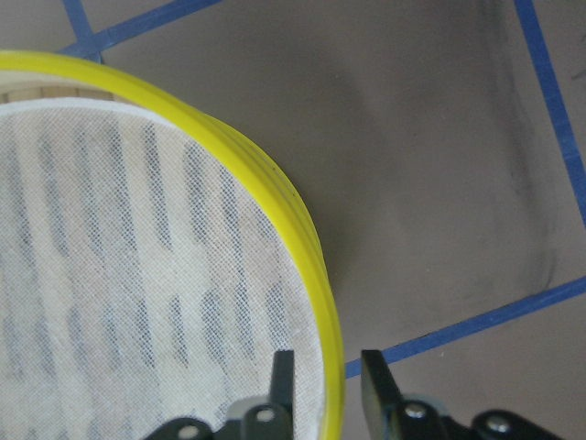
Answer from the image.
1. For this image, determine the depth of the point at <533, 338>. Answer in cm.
roughly 25.8 cm
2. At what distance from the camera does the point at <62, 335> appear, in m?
roughly 0.168 m
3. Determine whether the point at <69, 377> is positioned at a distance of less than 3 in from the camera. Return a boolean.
false
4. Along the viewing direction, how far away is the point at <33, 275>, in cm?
roughly 16.5 cm
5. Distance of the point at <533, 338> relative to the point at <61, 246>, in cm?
roughly 26.1 cm
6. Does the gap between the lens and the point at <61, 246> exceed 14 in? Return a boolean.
false
